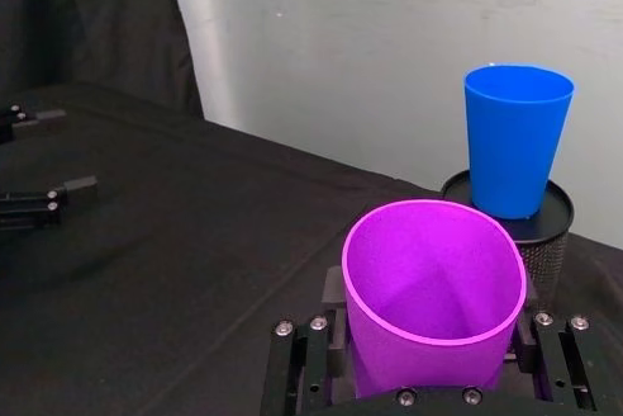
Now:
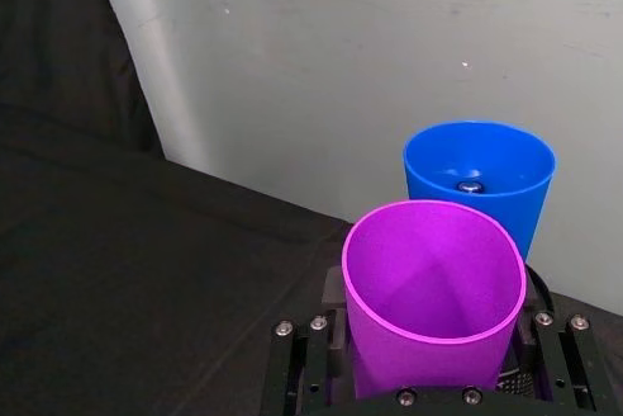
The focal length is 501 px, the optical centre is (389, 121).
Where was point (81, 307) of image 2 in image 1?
[180, 227]
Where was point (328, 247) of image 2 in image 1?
[381, 195]
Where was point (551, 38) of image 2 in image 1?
[569, 41]
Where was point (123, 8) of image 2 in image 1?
[184, 10]
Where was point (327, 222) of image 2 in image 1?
[375, 176]
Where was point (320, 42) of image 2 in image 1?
[363, 43]
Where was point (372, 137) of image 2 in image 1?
[404, 131]
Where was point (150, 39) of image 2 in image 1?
[205, 39]
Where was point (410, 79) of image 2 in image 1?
[442, 77]
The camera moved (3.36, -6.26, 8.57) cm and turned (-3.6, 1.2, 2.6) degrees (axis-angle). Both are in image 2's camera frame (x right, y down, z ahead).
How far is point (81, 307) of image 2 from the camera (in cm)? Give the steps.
Match in image 1: (180, 227)
Lens distortion: small
With the camera's turn undone = (180, 227) rotated by (3.6, -1.2, -2.6) degrees = (174, 205)
Disparity in y = 205 − 307 = -102 px
Pixels from centre = 205 − 121 = 84 px
Depth = (focal length × move down − pixels from centre × move ahead) ÷ disparity = (501 × (-6.26) − 84 × 8.57) ÷ (-102) = (-3136.26 − 719.88) ÷ (-102) = -3856.14 ÷ (-102) = 37.8 cm
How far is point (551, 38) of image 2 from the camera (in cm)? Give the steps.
Match in image 1: (569, 41)
Lens distortion: small
With the camera's turn undone = (569, 41) rotated by (3.6, -1.2, -2.6) degrees = (555, 1)
Disparity in y = 1 − 38 = -37 px
Pixels from centre = 1 − 121 = -120 px
Depth = (focal length × move down − pixels from centre × move ahead) ÷ disparity = (501 × (-6.26) − (-120) × 8.57) ÷ (-37) = (-3136.26 − (-1028.4)) ÷ (-37) = -2107.86 ÷ (-37) = 57.0 cm
